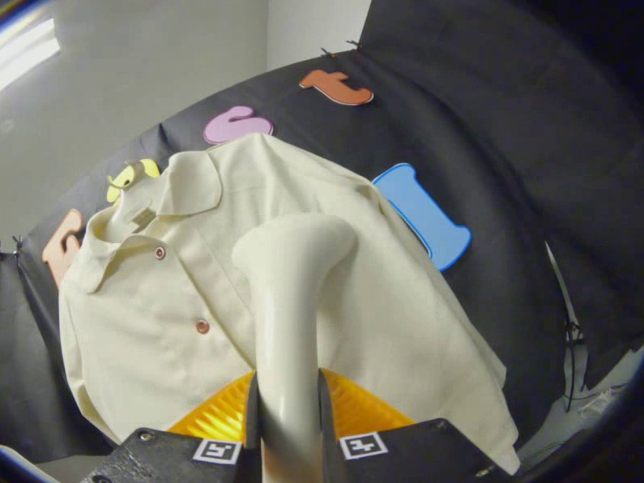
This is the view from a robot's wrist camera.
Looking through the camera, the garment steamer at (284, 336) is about 0.122 meters away.
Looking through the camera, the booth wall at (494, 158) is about 0.615 meters away.
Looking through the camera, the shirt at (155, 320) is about 0.203 meters away.
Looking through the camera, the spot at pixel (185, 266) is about 0.224 meters away.
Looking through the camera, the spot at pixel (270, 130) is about 0.696 meters away.
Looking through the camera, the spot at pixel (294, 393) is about 0.103 meters away.
